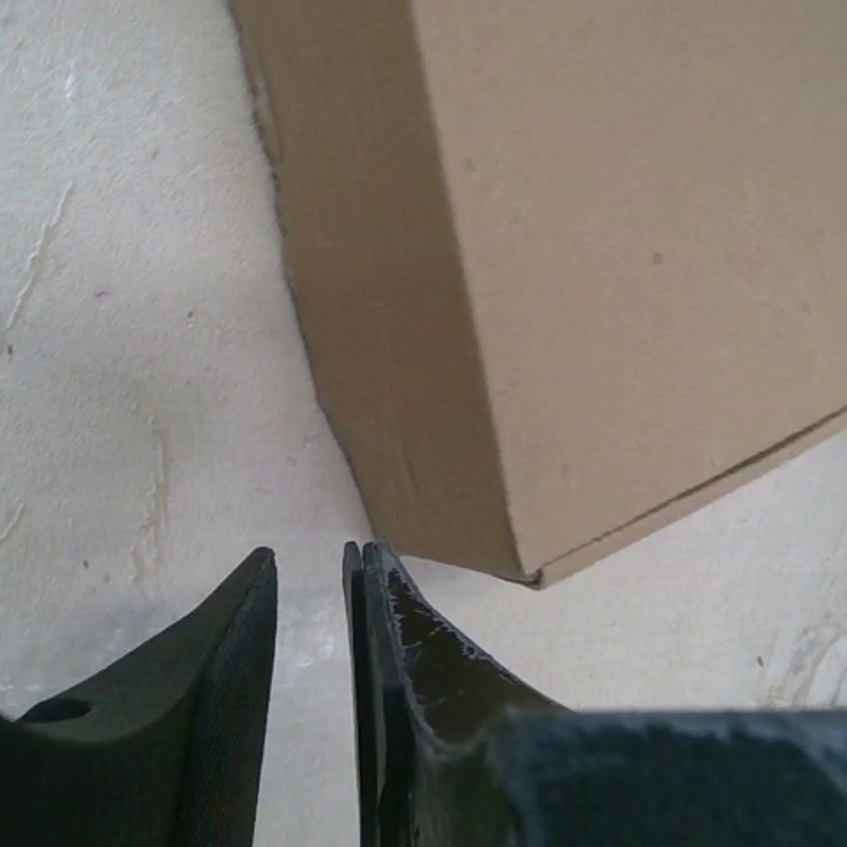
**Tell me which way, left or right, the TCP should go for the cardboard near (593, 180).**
right

